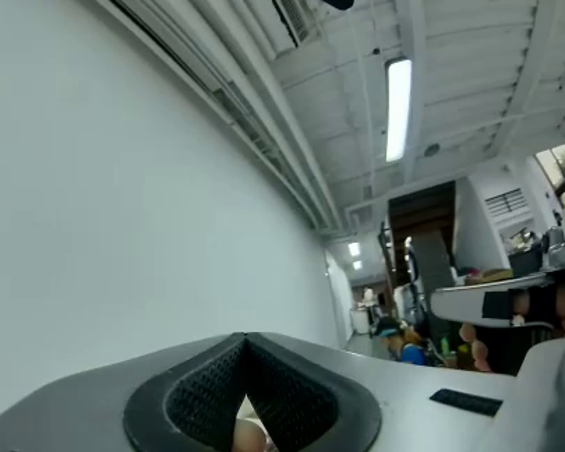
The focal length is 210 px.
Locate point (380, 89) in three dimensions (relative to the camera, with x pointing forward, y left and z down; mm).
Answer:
(1669, -911, -1197)

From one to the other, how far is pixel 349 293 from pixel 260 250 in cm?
331.7

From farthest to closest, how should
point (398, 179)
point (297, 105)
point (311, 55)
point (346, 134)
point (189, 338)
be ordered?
point (398, 179), point (346, 134), point (297, 105), point (311, 55), point (189, 338)

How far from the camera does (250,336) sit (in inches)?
3.82

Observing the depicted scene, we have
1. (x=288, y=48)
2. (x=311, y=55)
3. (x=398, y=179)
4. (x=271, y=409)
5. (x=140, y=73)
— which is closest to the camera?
(x=271, y=409)

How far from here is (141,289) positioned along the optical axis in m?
0.546

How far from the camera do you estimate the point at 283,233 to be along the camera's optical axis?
82.20 inches

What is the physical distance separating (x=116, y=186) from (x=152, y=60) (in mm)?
919

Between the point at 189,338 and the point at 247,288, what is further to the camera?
the point at 247,288

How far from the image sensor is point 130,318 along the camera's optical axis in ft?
1.567

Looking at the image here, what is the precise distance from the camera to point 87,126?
0.472 meters

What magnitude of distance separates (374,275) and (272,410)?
4793 millimetres

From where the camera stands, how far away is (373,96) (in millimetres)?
1727

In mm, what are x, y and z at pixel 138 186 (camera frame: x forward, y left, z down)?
(645, 517, -151)

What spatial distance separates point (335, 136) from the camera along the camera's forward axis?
2152 mm

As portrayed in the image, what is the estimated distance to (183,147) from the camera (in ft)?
3.189

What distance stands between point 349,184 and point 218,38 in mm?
2492

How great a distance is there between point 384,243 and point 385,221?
0.413 meters

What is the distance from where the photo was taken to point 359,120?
1.988 meters

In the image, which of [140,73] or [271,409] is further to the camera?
[140,73]

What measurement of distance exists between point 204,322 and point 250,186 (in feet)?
3.838

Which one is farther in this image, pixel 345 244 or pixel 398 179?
pixel 345 244

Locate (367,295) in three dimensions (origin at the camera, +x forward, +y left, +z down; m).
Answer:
(4.585, -1.943, 1.529)
